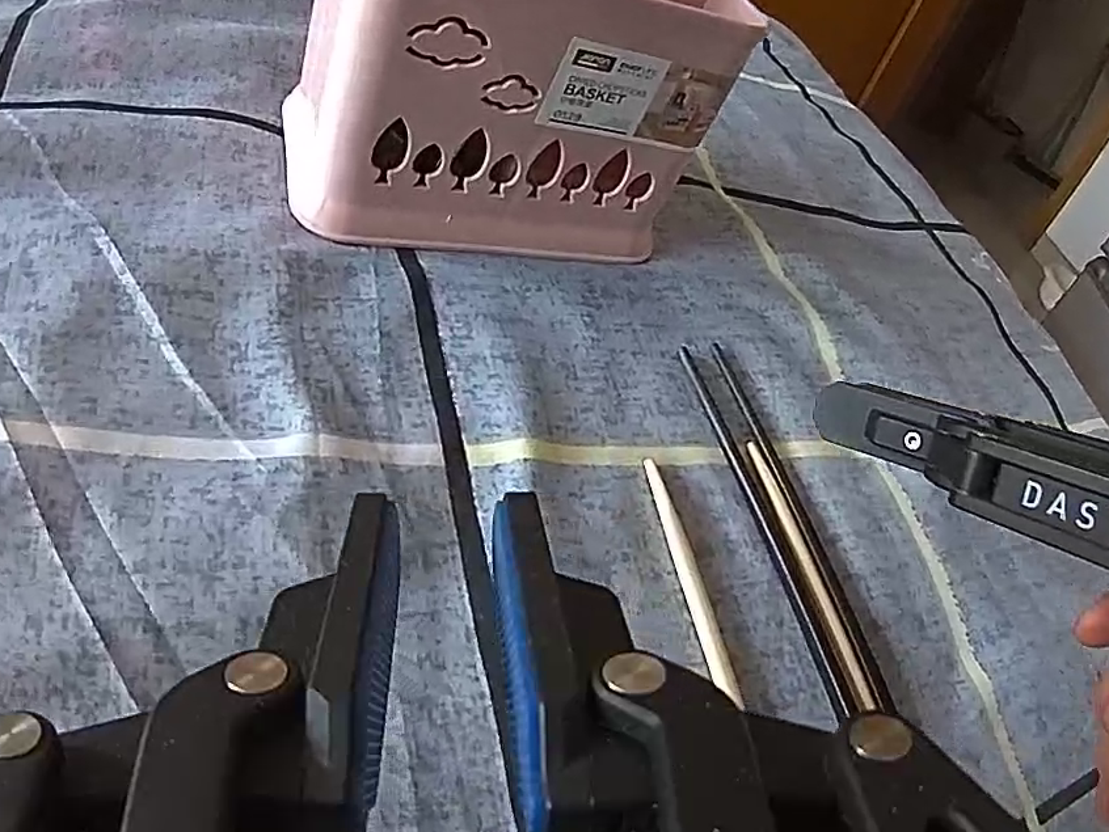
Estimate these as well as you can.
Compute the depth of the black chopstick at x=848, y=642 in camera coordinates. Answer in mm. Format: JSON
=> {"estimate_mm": 210}
